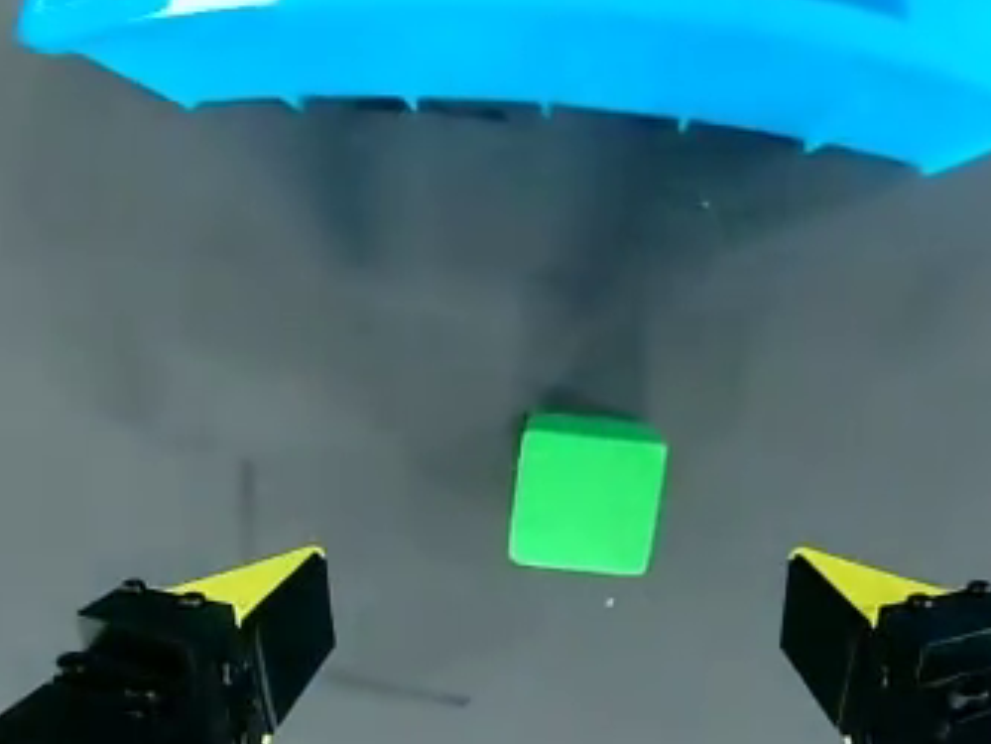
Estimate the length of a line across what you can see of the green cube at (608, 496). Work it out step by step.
Physical size ≈ 3.0 cm
Endpoints: (516, 487), (661, 502)
Size in the image = √((661 - 516)² + (502 - 487)²) = 146 px
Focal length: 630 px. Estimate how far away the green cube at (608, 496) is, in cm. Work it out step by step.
Depth = focal length × physical size / size in the image = 630 × 3.0 / 146 = 12.9 cm
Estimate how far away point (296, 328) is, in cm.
15.4
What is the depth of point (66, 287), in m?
0.15
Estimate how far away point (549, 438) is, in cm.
12.6
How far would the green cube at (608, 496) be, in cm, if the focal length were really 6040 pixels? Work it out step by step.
Depth = focal length × physical size / size in the image = 6040 × 3.0 / 146 = 124.1 cm
